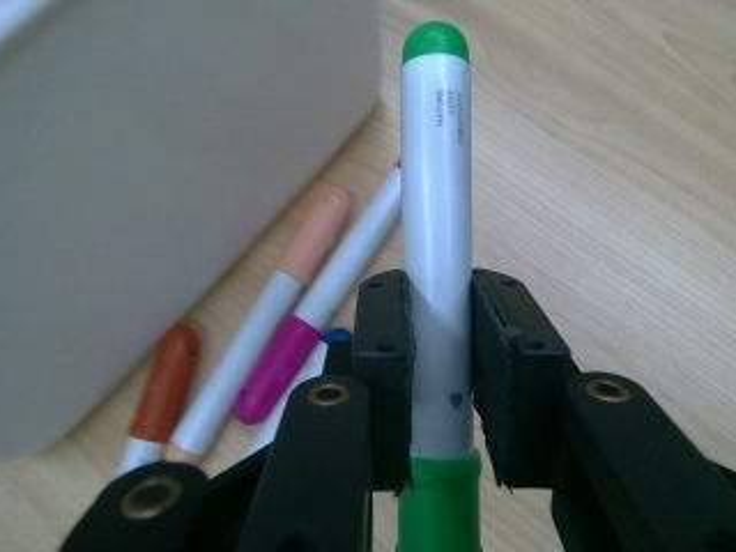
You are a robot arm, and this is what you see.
### What is the depth separation between the spot at pixel (461, 148) and the spot at pixel (665, 267), the farther of the two in inches?
~4.3 inches.

### How far does the camera sit from the spot at pixel (44, 442) in inches?
~7.9 inches.

### What's the range from the camera to the spot at pixel (325, 44) in inches?
~6.7 inches.

### Estimate the real-world distance between the spot at pixel (244, 157) and the spot at pixel (286, 106). Report lengths in inches.
~0.9 inches.

### Could you estimate how far the spot at pixel (244, 157) is from the camera in inches?
~6.9 inches.

### what depth is the spot at pixel (286, 106) at
Report lengths in inches.
~6.9 inches.

### Give the 3D distance separating the spot at pixel (44, 442) and the spot at pixel (461, 148). Report lengths in inches.
~7.8 inches.

